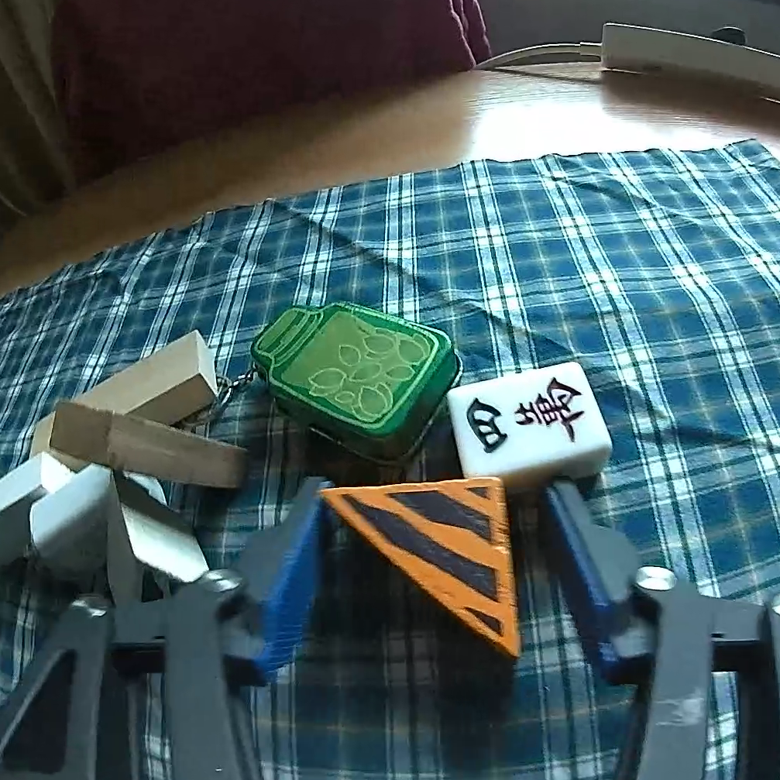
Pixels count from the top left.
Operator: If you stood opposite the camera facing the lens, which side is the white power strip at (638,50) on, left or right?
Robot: left
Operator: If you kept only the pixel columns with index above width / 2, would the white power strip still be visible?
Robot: yes
